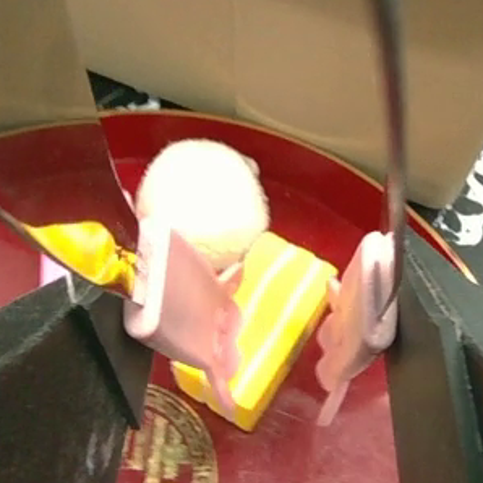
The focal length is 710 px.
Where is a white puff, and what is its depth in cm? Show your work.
Location: (200, 192)
Edge pixels: (155, 159), (260, 232)
Apparent size = √((260 - 155)² + (232 - 159)²) = 128 px
Physical size ≈ 5.3 cm
Depth = focal length × physical size / apparent size = 710 × 5.3 / 128 = 29.4 cm
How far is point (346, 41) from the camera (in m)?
0.254
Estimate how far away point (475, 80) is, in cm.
24.2
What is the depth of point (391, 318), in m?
0.124
